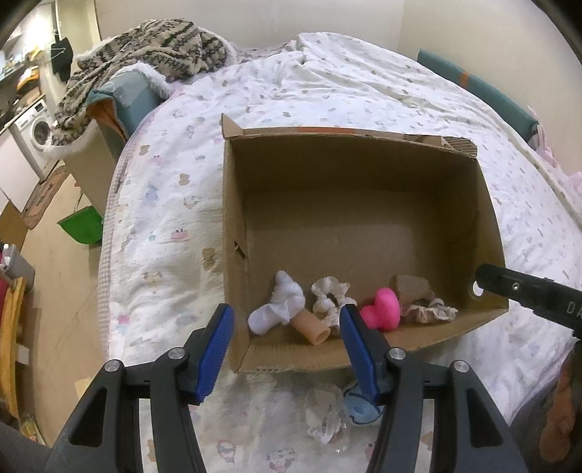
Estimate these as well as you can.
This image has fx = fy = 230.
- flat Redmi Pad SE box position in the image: no flat Redmi Pad SE box visible
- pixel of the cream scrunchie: x=329, y=297
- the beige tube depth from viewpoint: 20.6 cm
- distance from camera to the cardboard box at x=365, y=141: 19.3 cm
